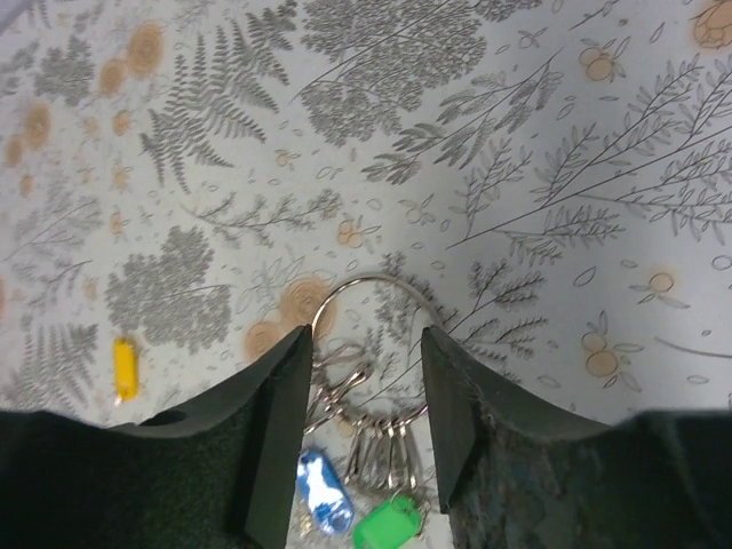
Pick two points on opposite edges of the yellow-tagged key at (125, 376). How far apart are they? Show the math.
True size ≈ 4.6 cm
Endpoints: (123, 338), (127, 399)
Apparent size = sqrt((127 - 123)^2 + (399 - 338)^2) = 61 px
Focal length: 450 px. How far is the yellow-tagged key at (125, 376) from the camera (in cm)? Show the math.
Depth = focal length * true size / apparent size = 450 * 4.6 / 61 = 33.9 cm
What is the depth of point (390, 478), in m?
0.243
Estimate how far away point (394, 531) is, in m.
0.237
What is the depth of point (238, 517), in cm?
7.2
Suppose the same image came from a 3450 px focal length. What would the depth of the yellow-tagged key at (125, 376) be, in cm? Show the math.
Depth = focal length * true size / apparent size = 3450 * 4.6 / 61 = 260.2 cm
